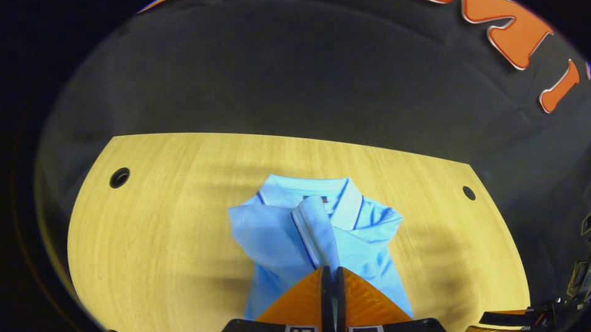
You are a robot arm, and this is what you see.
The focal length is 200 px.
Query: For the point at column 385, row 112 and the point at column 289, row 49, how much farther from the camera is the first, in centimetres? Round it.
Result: 11
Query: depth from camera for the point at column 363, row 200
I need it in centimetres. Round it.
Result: 32
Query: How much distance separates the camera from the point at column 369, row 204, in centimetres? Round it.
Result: 32
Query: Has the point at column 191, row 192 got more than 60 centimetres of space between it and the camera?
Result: no
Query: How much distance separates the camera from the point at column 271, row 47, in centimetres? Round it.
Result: 24
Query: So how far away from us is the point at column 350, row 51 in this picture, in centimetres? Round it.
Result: 25
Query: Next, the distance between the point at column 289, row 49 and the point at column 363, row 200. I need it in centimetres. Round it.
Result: 31
